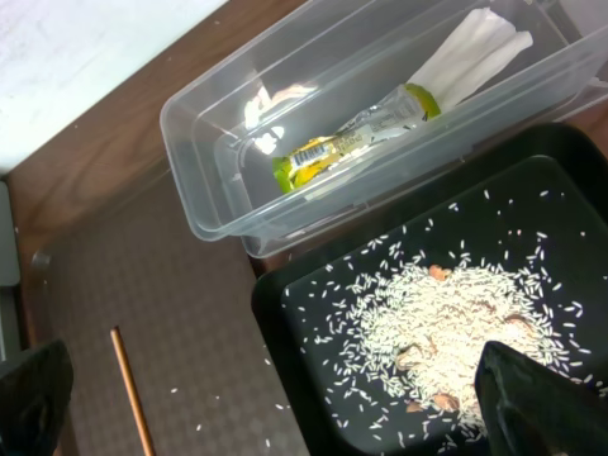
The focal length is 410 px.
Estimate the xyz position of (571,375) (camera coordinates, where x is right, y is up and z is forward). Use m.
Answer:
(0.180, -0.100, 0.292)

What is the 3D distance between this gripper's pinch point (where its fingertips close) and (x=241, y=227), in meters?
0.20

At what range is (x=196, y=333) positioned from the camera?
0.40 metres

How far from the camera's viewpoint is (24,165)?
1.785 ft

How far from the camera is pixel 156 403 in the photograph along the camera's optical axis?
406 mm

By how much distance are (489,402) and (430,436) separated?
25.6 cm

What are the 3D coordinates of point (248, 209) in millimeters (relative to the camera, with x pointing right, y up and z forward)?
(-54, 18, 397)

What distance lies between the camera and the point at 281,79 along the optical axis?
1.193 feet

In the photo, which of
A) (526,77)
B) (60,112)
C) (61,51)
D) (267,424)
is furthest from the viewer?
(60,112)

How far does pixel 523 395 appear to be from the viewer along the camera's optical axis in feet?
0.27

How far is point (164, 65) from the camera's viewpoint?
1.563 feet

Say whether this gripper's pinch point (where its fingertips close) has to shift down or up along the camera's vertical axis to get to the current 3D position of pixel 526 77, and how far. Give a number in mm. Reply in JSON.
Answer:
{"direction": "up", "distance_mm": 122}

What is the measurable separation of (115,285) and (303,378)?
242mm

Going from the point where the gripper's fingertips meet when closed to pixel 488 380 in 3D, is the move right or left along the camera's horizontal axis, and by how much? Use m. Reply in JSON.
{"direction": "right", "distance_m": 0.049}

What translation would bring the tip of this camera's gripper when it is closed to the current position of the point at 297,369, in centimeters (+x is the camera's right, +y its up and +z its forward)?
(0.2, -8.6, 25.8)

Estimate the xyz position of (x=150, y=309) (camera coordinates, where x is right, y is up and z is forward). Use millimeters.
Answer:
(-165, -87, 427)

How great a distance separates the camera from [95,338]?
0.45m

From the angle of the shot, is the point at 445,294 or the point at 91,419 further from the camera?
the point at 91,419

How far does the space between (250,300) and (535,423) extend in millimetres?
321

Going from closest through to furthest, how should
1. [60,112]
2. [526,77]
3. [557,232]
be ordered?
[526,77] < [557,232] < [60,112]

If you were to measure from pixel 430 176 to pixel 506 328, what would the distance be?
0.13 meters

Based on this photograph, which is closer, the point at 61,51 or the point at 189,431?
the point at 189,431

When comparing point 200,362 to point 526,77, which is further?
point 200,362

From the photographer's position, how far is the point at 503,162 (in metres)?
0.33

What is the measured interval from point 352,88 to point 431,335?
225 millimetres

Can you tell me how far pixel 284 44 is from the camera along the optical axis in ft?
1.10

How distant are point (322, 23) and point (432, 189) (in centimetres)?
16.2
